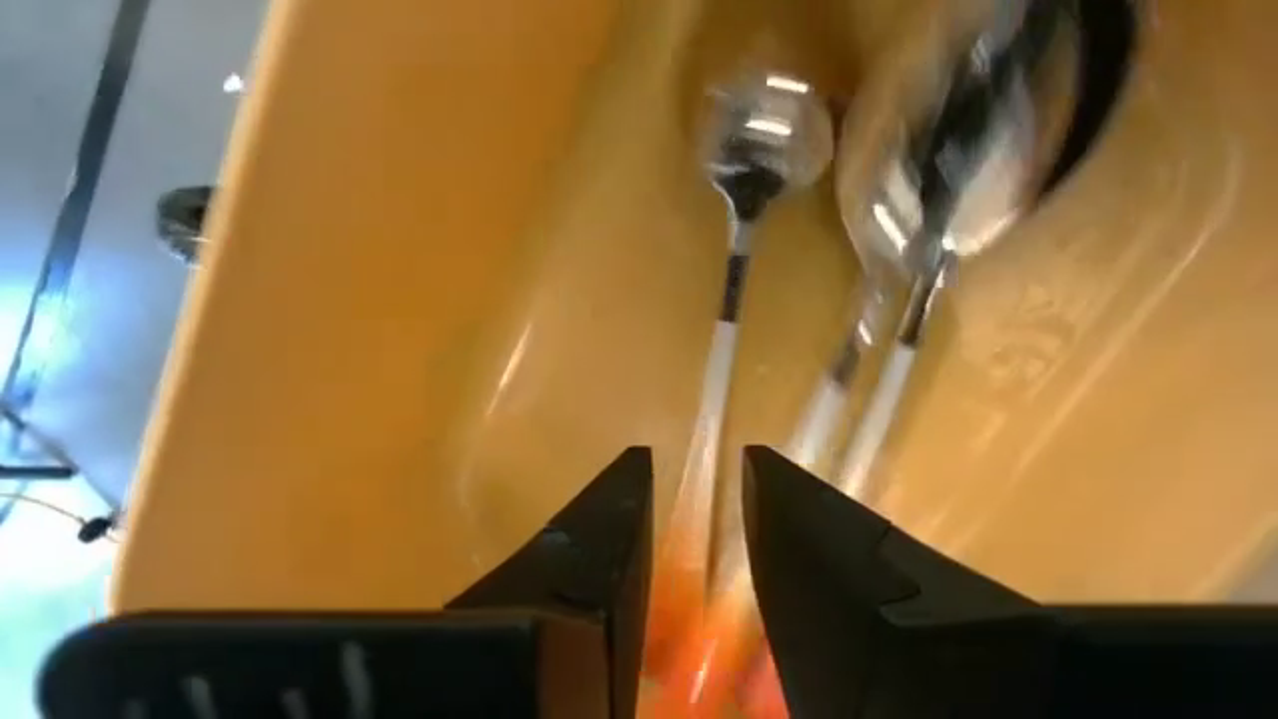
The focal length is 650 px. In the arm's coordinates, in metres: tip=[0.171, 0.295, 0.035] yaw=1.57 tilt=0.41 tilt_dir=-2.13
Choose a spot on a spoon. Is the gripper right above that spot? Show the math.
Spoon: pixel (769, 142)
Going straight down, the gripper lands at: (746, 430)
Offset right in the image ≈ 0.006 m
Offset up in the image ≈ 0.058 m
Image right, in the arm's axes = (cos(yaw), sin(yaw)) = (cos(1.57), sin(1.57)) = (0.001, 1.000)
Image up, in the arm's axes = (-sin(yaw), cos(yaw)) = (-1.000, 0.001)
Move = offset right × image right + offset up × image up = 0.006 × (0.001, 1.000) + 0.058 × (-1.000, 0.001) = (-0.058, 0.006) m
Target = tip + move = (0.171, 0.295) + (-0.058, 0.006) = (0.113, 0.301) m
Length of the move = √((-0.058)² + 0.006²) = 0.058 m
Lined up (within 0.02 m)? 0.058 ≥ 0.02, so no
